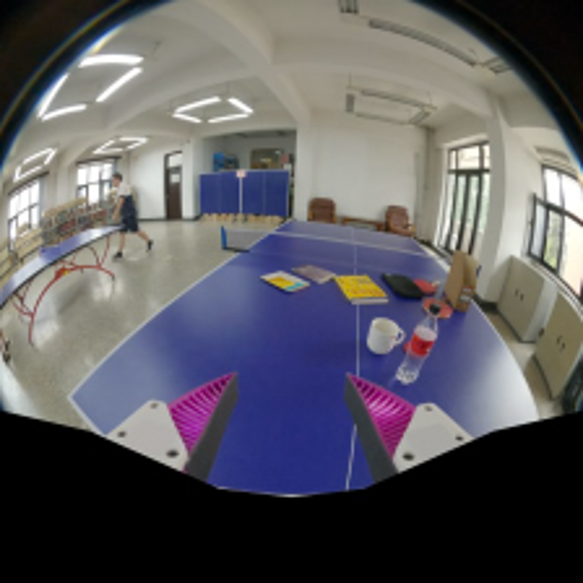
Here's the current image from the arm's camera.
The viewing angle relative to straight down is 64°.
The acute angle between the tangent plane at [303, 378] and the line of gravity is 90°.
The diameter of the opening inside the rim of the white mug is 3.2 inches.
